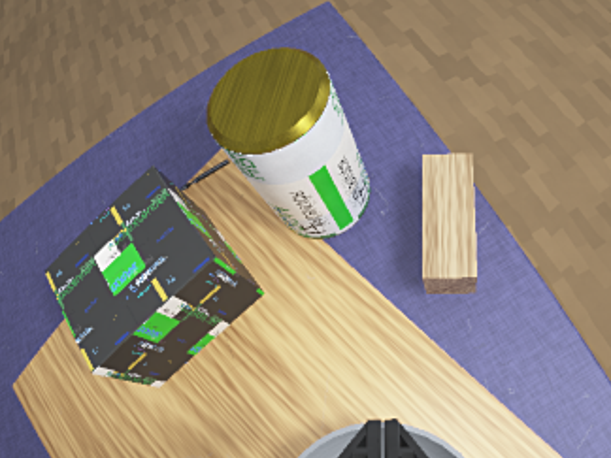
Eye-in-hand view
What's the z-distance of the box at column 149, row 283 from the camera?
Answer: 28.6 cm.
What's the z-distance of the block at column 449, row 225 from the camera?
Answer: 29.0 cm.
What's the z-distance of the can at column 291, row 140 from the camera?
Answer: 24.1 cm.
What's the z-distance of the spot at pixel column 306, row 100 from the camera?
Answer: 24.3 cm.
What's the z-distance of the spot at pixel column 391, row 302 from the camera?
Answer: 31.9 cm.
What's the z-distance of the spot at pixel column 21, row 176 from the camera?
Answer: 146.7 cm.
